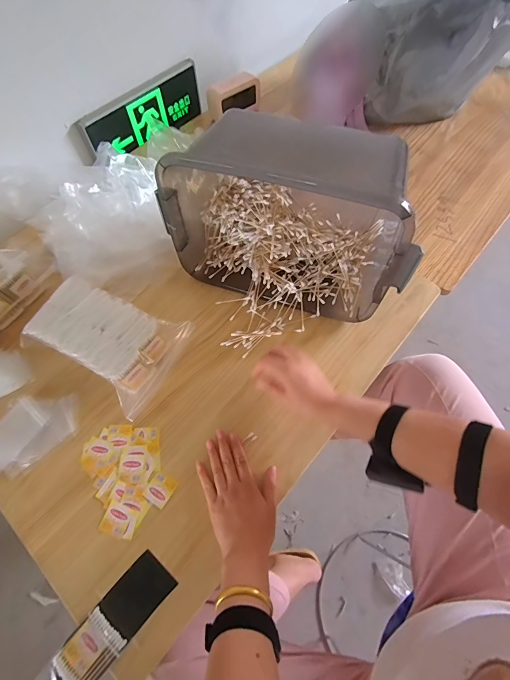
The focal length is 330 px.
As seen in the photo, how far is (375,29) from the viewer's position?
706mm

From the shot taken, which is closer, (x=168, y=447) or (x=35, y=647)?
(x=168, y=447)

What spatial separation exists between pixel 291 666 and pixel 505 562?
0.30 m

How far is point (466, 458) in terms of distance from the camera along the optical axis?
0.35m

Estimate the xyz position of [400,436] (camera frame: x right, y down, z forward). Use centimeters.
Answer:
(17.5, 11.6, 39.2)

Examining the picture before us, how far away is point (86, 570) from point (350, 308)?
0.57 metres

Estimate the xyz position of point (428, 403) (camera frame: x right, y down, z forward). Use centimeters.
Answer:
(26.4, 9.6, 49.5)

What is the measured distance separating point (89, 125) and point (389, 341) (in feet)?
2.51

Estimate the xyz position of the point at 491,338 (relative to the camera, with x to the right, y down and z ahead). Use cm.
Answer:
(81.0, -0.6, 111.5)

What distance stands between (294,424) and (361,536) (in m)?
0.59

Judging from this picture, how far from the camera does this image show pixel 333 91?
80.0 cm

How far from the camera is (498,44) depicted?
2.422 ft

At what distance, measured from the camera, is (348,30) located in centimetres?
70.3

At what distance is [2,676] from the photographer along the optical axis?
0.79m

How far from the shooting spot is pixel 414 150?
2.641 feet

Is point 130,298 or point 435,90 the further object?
point 435,90

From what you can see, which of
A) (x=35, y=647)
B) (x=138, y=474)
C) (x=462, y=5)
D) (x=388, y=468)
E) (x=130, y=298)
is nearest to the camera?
(x=388, y=468)

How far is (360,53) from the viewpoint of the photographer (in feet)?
2.42

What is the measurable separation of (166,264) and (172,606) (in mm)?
574

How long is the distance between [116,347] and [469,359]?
1.10 meters

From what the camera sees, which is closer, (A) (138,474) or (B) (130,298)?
(A) (138,474)

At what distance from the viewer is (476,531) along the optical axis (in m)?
0.42

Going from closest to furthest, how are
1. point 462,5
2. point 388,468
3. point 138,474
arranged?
point 388,468
point 138,474
point 462,5
